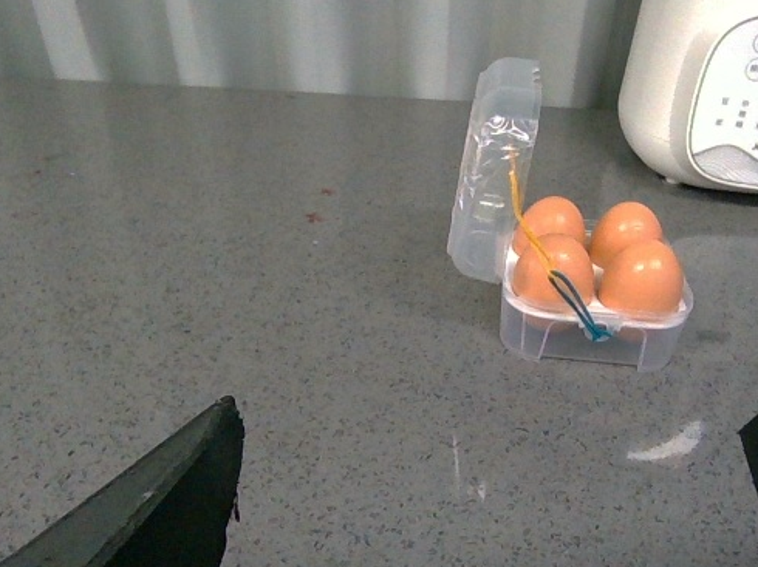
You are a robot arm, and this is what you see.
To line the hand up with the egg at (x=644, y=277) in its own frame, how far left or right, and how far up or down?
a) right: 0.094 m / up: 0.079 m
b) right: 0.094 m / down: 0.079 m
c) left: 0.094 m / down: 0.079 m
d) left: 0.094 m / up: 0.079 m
b
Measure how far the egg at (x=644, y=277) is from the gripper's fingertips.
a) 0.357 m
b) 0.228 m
b
